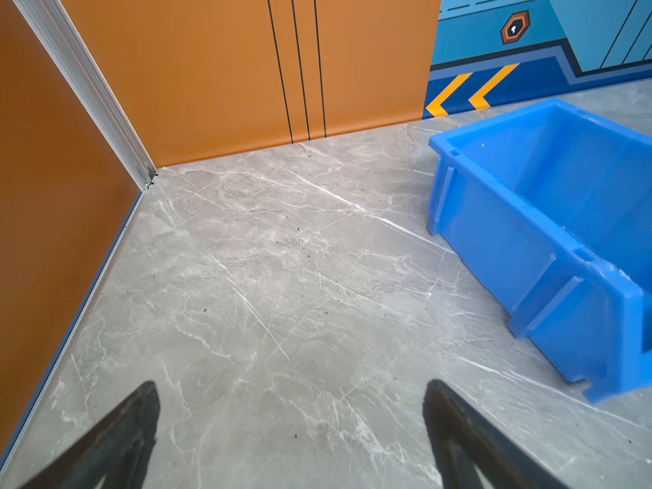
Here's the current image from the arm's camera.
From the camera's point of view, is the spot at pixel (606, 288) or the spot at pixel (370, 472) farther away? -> Probably the spot at pixel (370, 472).
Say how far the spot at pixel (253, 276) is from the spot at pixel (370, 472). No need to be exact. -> My estimate is 226 millimeters.
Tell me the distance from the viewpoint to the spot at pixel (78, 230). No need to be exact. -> Maybe 404 millimeters.
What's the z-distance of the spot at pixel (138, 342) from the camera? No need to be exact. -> 307 millimeters.
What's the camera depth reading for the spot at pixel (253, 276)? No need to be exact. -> Roughly 356 millimeters.
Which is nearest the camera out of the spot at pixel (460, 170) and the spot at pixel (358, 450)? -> That would be the spot at pixel (358, 450).
